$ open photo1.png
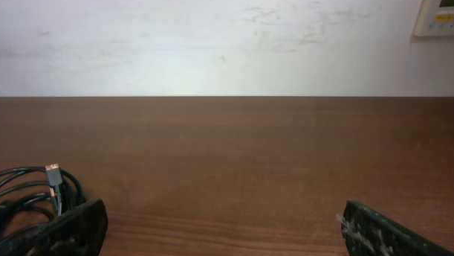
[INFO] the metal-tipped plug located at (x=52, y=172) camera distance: 28.3 cm
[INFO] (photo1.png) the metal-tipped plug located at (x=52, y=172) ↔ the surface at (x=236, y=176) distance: 23.6 cm
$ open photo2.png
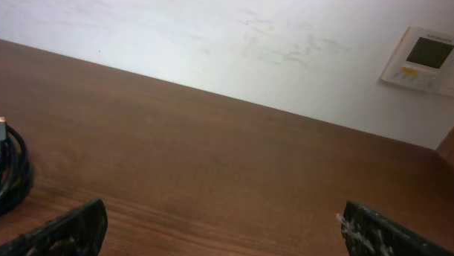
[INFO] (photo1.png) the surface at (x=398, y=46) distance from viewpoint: 52.9 cm
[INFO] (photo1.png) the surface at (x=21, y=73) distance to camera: 66.0 cm
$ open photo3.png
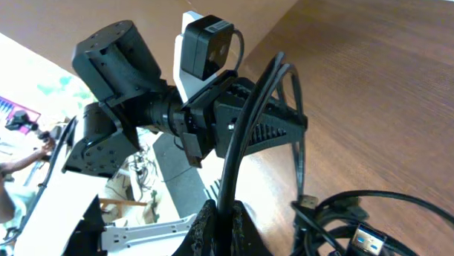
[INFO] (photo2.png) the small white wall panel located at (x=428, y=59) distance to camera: 53.3 cm
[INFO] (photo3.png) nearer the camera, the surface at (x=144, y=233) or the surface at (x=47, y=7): the surface at (x=144, y=233)
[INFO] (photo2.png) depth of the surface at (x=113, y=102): 47.0 cm
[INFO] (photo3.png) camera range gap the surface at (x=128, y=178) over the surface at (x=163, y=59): 178.5 cm
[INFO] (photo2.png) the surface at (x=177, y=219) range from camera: 28.2 cm
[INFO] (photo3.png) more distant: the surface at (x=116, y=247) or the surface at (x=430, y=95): the surface at (x=430, y=95)
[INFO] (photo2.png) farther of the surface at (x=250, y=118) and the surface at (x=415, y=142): the surface at (x=415, y=142)
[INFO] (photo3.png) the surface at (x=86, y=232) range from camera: 40.2 cm
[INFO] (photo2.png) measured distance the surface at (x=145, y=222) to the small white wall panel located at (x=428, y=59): 65.3 cm
